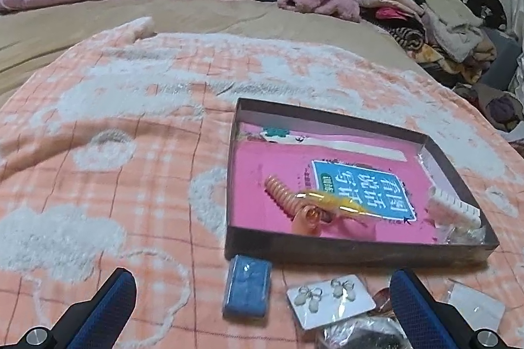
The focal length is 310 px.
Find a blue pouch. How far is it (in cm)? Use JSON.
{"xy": [246, 287], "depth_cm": 21.8}
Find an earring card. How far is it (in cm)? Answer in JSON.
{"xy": [329, 300], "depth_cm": 22.9}
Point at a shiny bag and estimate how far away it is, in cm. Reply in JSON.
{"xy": [360, 341], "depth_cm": 20.5}
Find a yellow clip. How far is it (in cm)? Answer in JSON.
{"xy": [338, 204], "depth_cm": 29.0}
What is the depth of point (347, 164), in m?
0.388
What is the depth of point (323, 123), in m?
0.432
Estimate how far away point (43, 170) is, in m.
0.291
